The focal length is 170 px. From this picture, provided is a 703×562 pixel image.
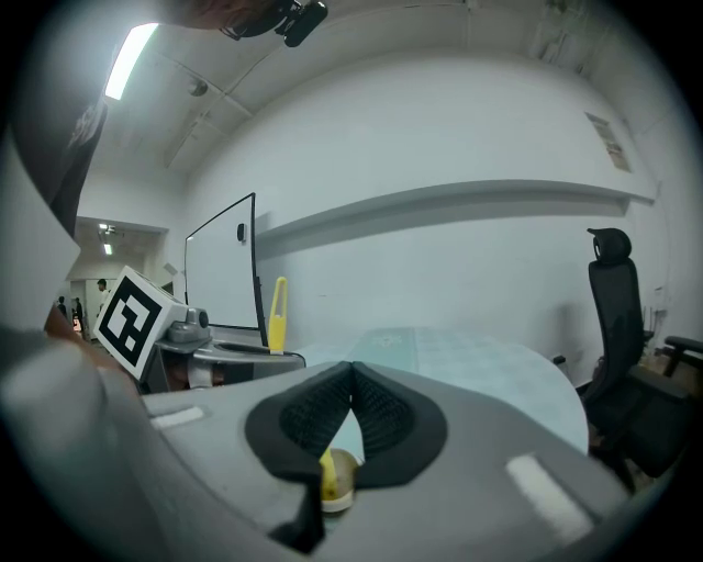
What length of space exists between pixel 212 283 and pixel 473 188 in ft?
6.478

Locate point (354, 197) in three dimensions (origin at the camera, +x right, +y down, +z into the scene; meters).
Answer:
(0.012, -0.466, 0.891)

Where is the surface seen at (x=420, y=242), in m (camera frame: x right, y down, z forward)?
(0.405, -0.216, 0.934)

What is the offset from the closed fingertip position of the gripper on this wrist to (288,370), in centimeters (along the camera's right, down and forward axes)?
(-5.5, 3.7, 3.6)

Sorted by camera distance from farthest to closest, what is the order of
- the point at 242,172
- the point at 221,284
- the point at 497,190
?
the point at 242,172 → the point at 221,284 → the point at 497,190

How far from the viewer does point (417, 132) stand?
76.2 centimetres

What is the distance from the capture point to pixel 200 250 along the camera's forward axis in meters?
1.219

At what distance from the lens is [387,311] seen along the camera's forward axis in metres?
1.001

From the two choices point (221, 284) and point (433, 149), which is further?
point (221, 284)

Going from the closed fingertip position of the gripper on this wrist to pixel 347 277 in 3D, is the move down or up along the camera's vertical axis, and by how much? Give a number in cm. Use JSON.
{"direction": "up", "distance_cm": 6.0}

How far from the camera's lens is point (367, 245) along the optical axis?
1039 millimetres

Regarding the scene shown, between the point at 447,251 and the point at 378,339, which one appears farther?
the point at 447,251

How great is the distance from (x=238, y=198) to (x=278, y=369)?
1.696 m

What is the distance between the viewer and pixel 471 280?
83.3cm

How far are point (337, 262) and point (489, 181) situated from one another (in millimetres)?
1031

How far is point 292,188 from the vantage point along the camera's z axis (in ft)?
3.414

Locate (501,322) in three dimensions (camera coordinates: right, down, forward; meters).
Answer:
(0.883, 0.261, 0.766)

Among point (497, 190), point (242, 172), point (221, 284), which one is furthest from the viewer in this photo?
point (242, 172)

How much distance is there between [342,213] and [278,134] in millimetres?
1052

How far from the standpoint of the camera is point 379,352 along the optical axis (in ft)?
2.167

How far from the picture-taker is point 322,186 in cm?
96.2

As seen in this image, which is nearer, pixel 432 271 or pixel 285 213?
pixel 432 271

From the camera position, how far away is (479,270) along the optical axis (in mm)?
817

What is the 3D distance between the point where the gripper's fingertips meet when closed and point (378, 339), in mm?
769

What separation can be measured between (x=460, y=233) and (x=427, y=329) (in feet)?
1.943

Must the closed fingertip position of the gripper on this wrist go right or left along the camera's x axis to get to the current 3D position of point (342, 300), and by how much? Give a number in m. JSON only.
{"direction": "left", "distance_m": 0.060}

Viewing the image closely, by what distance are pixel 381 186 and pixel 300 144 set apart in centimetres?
78.5
